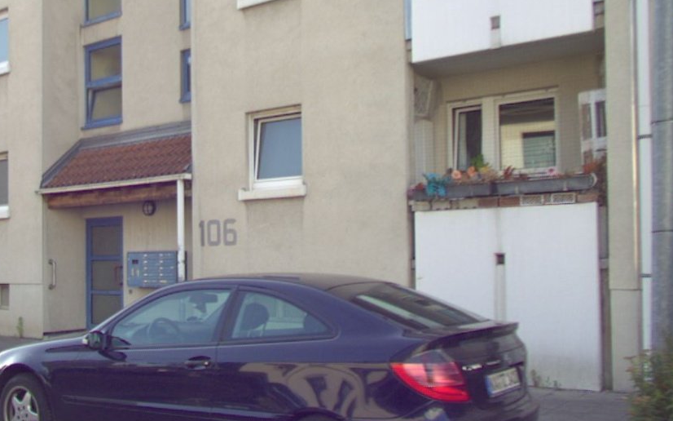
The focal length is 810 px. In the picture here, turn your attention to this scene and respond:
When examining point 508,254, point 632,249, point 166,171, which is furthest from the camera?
point 166,171

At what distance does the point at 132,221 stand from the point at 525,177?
7281mm

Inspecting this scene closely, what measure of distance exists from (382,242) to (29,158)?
7.31 metres

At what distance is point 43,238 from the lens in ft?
46.4

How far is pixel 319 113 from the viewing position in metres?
11.3

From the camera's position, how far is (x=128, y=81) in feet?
47.6

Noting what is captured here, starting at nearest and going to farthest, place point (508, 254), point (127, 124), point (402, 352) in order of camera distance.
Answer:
point (402, 352)
point (508, 254)
point (127, 124)

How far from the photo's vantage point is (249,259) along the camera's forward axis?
11.7 meters

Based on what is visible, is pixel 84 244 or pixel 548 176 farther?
pixel 84 244

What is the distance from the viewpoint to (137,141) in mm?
14293

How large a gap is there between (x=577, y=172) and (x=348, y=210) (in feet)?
9.10

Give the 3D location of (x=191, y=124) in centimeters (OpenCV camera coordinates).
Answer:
(-221, -129, 1238)

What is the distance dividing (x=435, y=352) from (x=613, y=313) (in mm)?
5517

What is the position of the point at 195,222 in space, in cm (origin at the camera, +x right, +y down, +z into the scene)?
(-238, 19, 1357)

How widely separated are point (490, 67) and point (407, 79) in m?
1.08

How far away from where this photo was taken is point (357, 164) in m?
11.0

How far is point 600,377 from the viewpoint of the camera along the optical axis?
984 centimetres

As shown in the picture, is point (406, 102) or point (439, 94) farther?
point (439, 94)

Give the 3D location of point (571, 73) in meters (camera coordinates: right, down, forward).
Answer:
(2.81, -1.63, 10.96)

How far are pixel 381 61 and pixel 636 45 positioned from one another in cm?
292

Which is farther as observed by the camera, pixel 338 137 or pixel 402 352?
pixel 338 137

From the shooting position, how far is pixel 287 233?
450 inches

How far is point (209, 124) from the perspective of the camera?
12.2 meters
